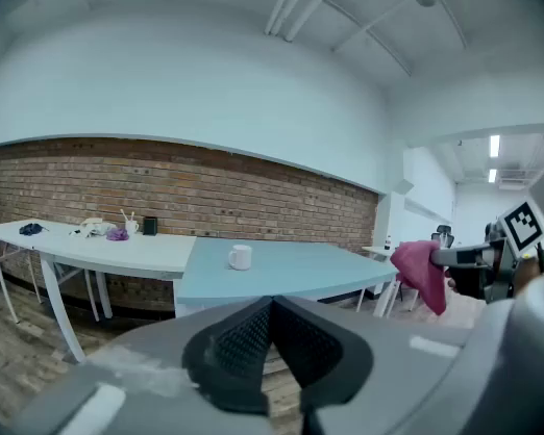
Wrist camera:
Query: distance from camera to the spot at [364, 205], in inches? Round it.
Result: 66 inches
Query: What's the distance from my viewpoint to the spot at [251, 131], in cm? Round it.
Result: 103 centimeters
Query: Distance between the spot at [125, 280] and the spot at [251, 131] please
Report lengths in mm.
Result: 1500 millimeters
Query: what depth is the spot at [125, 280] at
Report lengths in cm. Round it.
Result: 90 centimeters
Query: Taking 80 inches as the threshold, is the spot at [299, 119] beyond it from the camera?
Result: no
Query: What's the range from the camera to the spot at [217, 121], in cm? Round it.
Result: 94 centimeters
